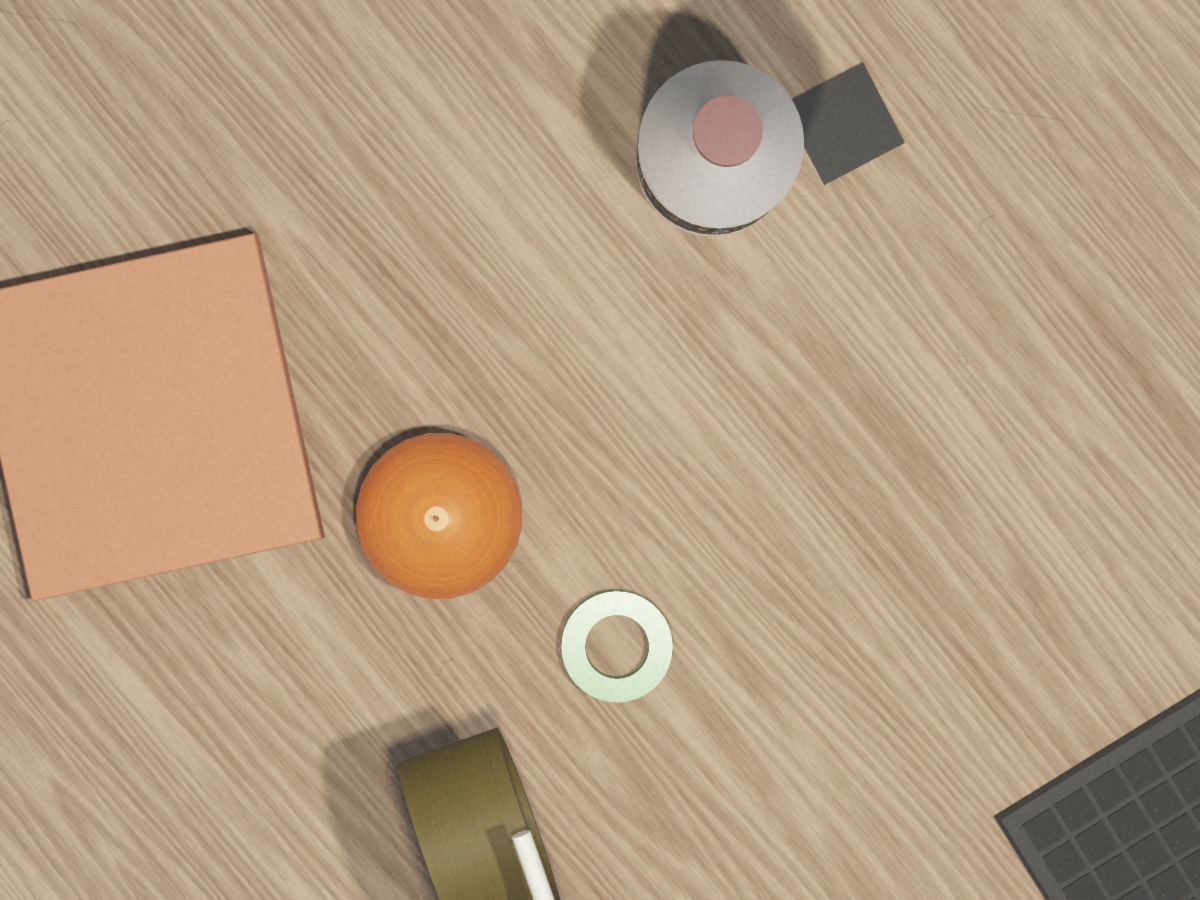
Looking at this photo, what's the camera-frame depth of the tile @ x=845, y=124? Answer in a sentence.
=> From where the picture was taken, the tile @ x=845, y=124 is about 2.18 m away.
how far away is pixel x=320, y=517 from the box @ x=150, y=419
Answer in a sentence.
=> Measured in 3D, the distance from the box @ x=150, y=419 to pixel x=320, y=517 is 0.10 m.
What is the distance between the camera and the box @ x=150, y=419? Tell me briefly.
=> The box @ x=150, y=419 appears at a camera distance of 2.16 m.
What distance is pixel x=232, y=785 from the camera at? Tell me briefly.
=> The camera depth at pixel x=232, y=785 is 2.19 m.
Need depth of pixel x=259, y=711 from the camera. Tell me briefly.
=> The photo places pixel x=259, y=711 at a depth of 2.19 m.
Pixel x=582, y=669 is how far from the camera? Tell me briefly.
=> The camera's distance to pixel x=582, y=669 comes out to 2.17 m.
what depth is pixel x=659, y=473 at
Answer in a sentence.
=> Relative to the camera, pixel x=659, y=473 sits at a depth of 2.19 m.
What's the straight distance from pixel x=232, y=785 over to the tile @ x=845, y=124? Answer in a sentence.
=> The segment joining pixel x=232, y=785 and the tile @ x=845, y=124 has a length of 0.45 m.
